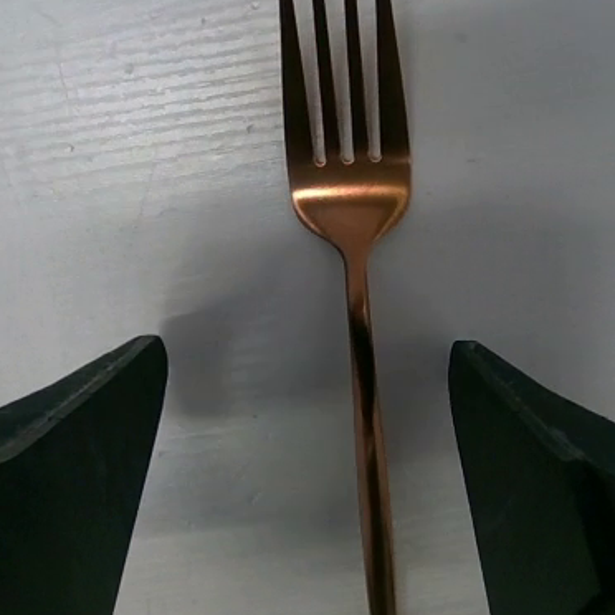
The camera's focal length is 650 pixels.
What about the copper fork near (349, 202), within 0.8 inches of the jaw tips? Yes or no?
no
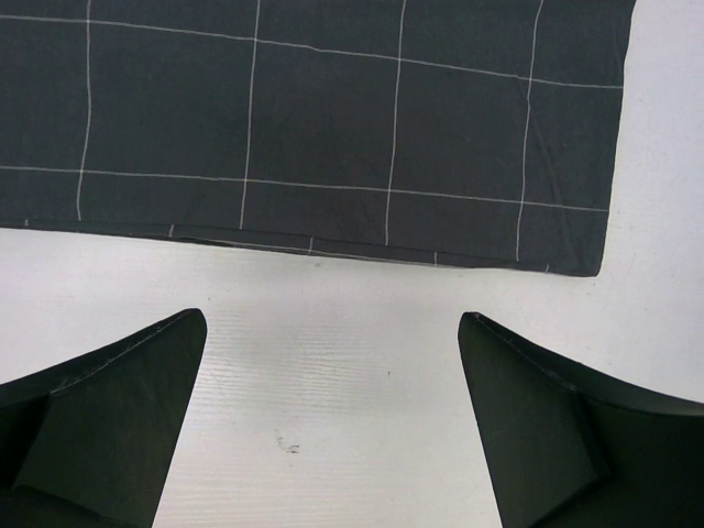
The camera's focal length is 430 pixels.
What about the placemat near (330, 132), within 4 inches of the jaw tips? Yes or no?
no
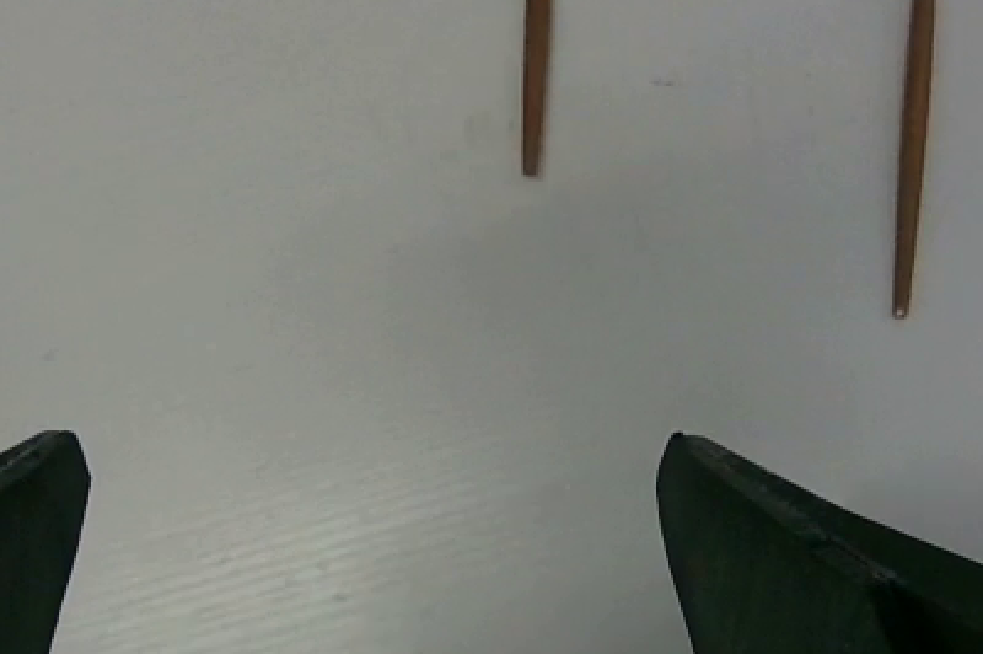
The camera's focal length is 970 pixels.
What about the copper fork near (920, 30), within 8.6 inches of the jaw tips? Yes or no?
no
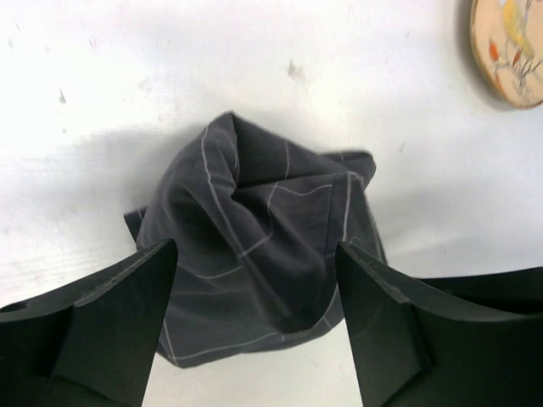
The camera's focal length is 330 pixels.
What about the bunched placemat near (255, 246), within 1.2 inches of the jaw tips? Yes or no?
no
